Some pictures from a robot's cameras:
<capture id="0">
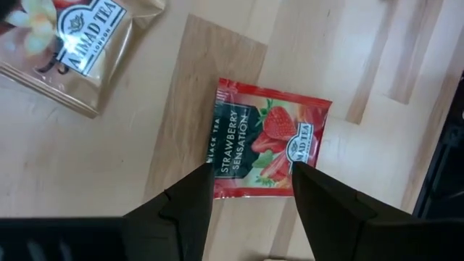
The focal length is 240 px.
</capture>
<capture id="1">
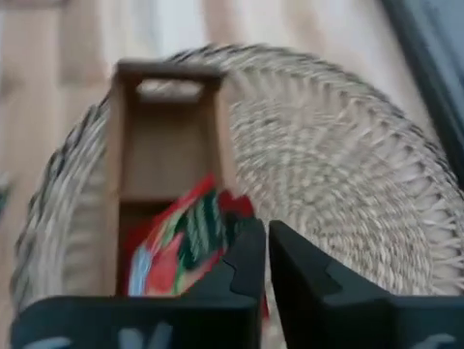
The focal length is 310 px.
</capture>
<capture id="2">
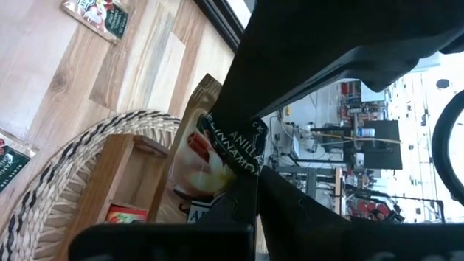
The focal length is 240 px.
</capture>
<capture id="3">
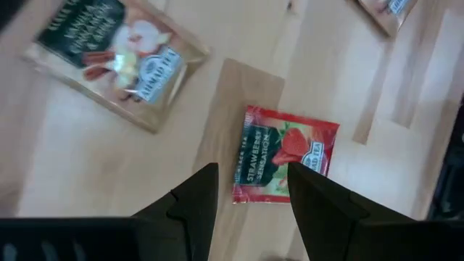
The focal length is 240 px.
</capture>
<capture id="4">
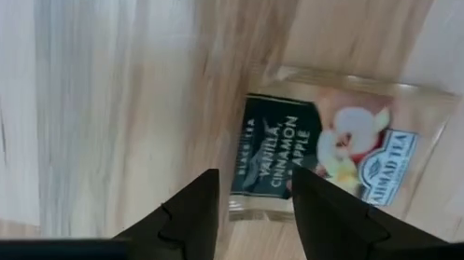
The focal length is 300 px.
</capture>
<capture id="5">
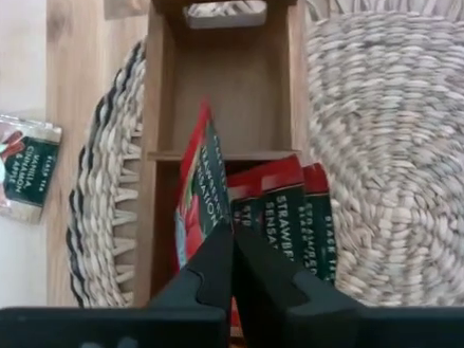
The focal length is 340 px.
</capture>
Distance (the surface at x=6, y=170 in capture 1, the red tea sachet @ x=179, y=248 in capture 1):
15.2 cm
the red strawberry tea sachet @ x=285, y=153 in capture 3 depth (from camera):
16.8 cm
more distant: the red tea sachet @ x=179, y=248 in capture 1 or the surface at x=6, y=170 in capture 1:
the surface at x=6, y=170 in capture 1
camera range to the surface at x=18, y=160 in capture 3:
12.5 cm
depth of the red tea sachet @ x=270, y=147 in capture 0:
14.0 cm
